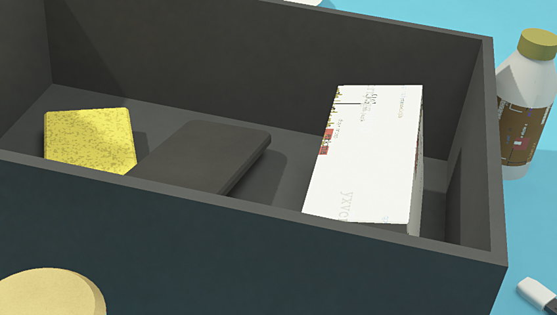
**Question:** Need the closer of the bottle at pixel x=525, y=98 and the point at x=385, y=182 to the camera.
**Answer:** The point at x=385, y=182

**Question:** What distance is there between the plug at pixel x=538, y=295 and the point at x=385, y=182? Round it.
**Answer:** 0.15 m

**Question:** What depth does the camera see the point at x=8, y=185 at? Round it.
**Answer:** 0.39 m

**Question:** Tell me which of the plug at pixel x=538, y=295 and the point at x=25, y=147 sits nearer to the lens.
**Answer:** The plug at pixel x=538, y=295

